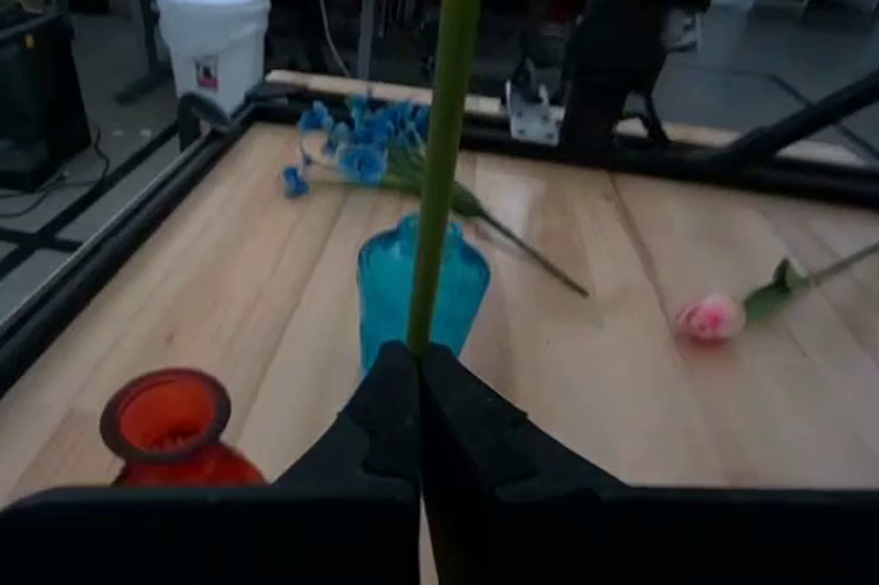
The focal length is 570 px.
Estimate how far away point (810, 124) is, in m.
0.545
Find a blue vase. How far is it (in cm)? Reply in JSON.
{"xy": [387, 260], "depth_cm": 28.8}
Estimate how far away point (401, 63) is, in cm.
311.1
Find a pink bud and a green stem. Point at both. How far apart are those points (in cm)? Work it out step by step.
Pink bud: at (711, 317), depth ≈ 36.5 cm
Green stem: at (556, 272), depth ≈ 43.6 cm
Offset across the image ≈ 8.4 cm
Depth offset = 43.6 − 36.5 = 7.1 cm
Distance = √(offset across the image² + depth offset²) = √(8.4² + 7.1²) = 11.0 cm
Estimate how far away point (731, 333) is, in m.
0.367
